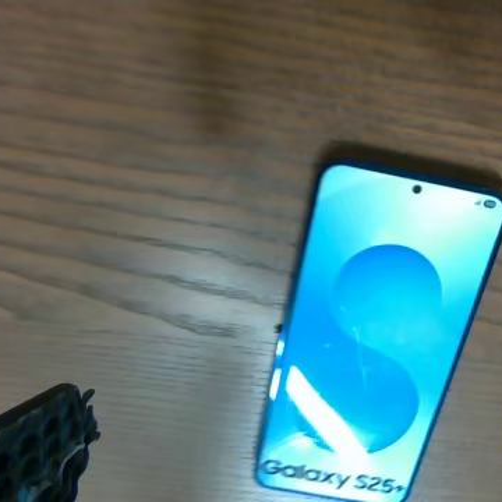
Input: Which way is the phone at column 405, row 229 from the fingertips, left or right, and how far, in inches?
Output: About 1.6 in right.
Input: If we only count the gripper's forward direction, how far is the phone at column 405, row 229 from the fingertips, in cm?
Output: 8.8 cm along the approach axis.
